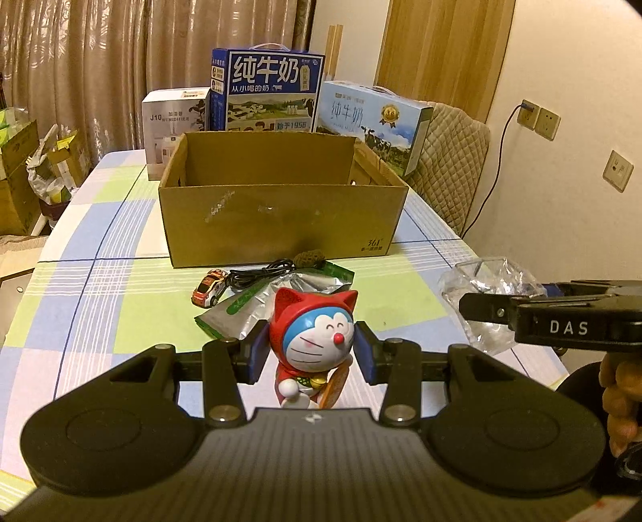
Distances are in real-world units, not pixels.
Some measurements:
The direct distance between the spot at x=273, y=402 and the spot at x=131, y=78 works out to 162 cm.
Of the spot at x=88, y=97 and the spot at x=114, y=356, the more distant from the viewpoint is the spot at x=88, y=97.
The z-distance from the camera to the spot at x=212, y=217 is 36 cm.
